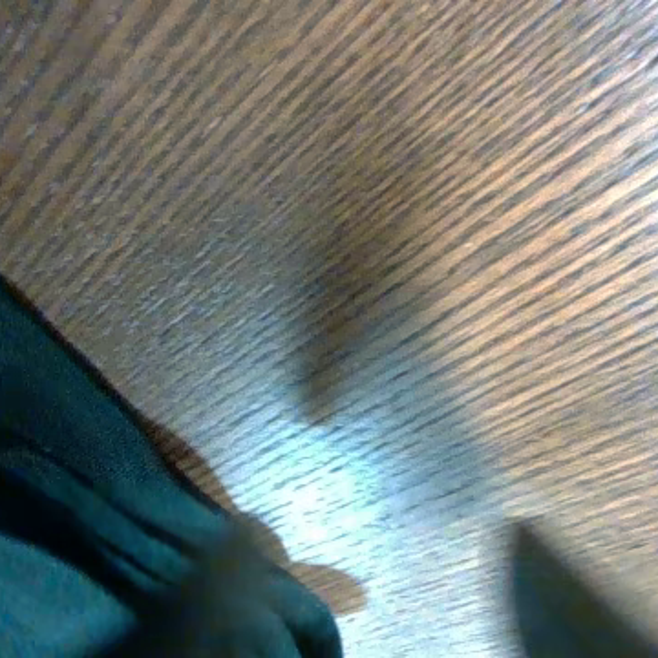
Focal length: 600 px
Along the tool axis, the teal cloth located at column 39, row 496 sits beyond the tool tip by 18 mm.
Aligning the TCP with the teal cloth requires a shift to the left.
